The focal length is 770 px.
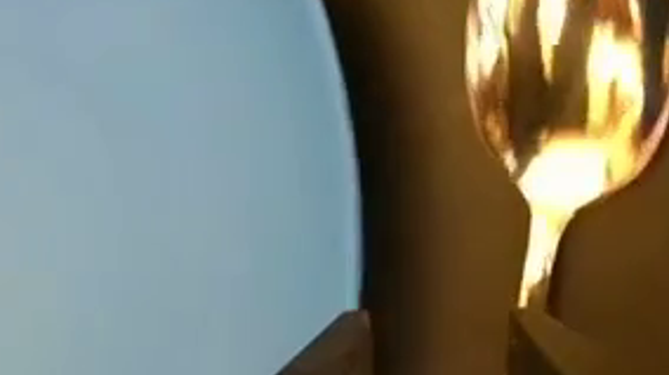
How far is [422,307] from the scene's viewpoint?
0.15m

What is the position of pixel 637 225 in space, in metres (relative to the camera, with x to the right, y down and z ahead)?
(0.054, 0.007, 0.133)

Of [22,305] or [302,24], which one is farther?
[22,305]

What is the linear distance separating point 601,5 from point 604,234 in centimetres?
4.1

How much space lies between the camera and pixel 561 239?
0.14m

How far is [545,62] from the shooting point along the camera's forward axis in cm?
14.0

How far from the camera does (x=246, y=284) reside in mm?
164

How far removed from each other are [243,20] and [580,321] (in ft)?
0.30

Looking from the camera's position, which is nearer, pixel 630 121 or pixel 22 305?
pixel 630 121

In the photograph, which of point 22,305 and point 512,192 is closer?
point 512,192

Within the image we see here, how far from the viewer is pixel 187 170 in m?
0.17

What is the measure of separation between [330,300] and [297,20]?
0.06 metres

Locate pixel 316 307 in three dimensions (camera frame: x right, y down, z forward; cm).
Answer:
(-0.3, 2.4, 15.2)

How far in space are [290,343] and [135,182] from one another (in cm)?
5.5

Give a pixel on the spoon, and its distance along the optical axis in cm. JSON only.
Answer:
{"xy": [571, 41], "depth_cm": 13.7}

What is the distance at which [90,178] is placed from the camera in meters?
0.19

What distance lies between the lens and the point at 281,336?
15.9 centimetres

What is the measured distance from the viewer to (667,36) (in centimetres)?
12.9
